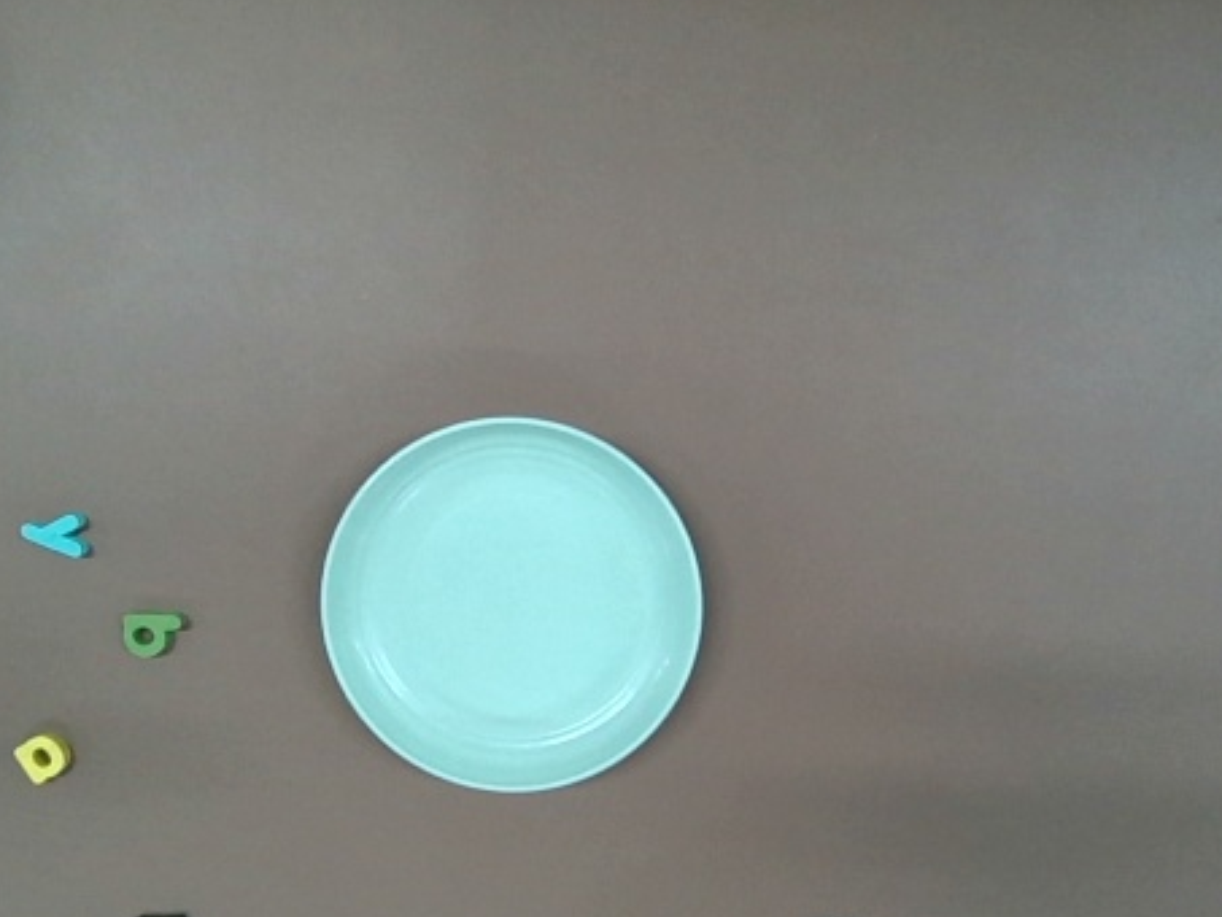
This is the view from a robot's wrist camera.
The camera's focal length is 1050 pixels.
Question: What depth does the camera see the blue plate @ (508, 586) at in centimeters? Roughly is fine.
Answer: The distance from the camera to the blue plate @ (508, 586) comes out to 56 centimetres.

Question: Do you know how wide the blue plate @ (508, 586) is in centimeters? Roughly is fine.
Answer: Width-wise, the blue plate @ (508, 586) comes in at 20 centimetres.

